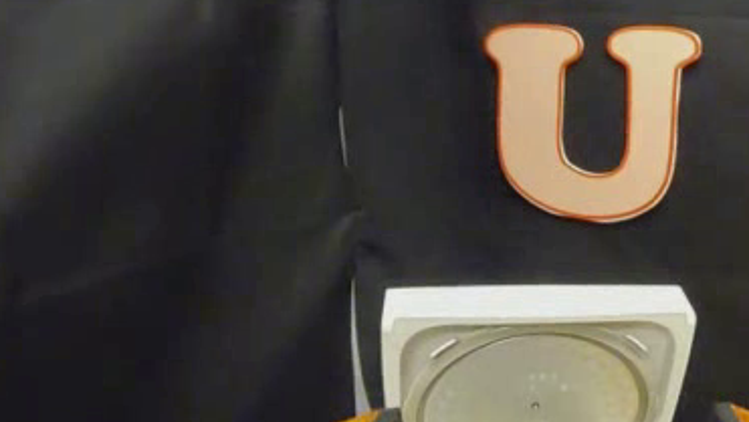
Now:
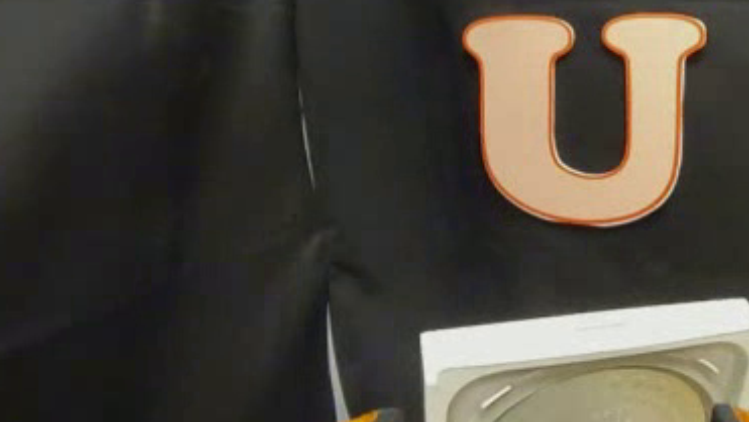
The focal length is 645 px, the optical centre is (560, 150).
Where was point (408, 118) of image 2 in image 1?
[434, 114]
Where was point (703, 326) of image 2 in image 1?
[634, 305]
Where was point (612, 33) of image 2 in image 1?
[616, 43]
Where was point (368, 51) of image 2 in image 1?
[401, 52]
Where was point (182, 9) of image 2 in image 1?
[232, 10]
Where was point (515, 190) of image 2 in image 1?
[526, 185]
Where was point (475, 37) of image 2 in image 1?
[495, 43]
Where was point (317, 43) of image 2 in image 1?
[356, 43]
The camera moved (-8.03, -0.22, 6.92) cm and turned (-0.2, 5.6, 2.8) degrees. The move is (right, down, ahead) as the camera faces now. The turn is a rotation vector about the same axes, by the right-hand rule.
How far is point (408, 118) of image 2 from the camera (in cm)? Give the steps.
In image 1: (434, 114)
Lens distortion: small
Without the rotation = (434, 114) rotated by (0.2, -5.6, -2.8) degrees = (365, 119)
Parallax in x = 365 - 408 = -43 px
Pixels from centre = 365 - 560 = -195 px
Depth = (focal length · move right - pixels from centre · move ahead) / parallax = (645 · (-8.03) - (-195) · 6.92) / (-43) = (-5179.35 - (-1349.4)) / (-43) = -3829.95 / (-43) = 89.1 cm
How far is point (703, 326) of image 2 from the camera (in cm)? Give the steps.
In image 1: (634, 305)
Lens distortion: too large to triangulate
Depth ≈ 35.2 cm
